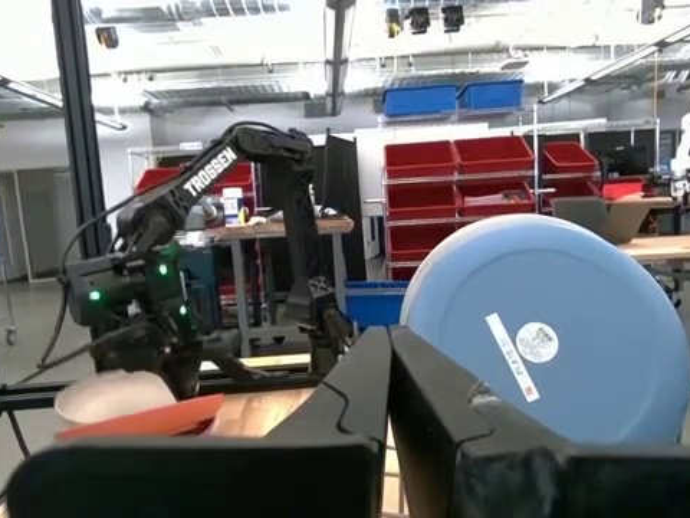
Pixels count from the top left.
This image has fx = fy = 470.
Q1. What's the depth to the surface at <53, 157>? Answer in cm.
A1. 507.5 cm from the camera.

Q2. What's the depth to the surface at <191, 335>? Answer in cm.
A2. 61.2 cm from the camera.

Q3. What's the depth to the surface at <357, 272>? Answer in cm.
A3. 351.4 cm from the camera.

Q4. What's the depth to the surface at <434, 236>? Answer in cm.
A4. 362.2 cm from the camera.

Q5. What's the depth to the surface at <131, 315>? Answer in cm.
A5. 59.0 cm from the camera.

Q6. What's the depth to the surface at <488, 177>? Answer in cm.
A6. 356.5 cm from the camera.

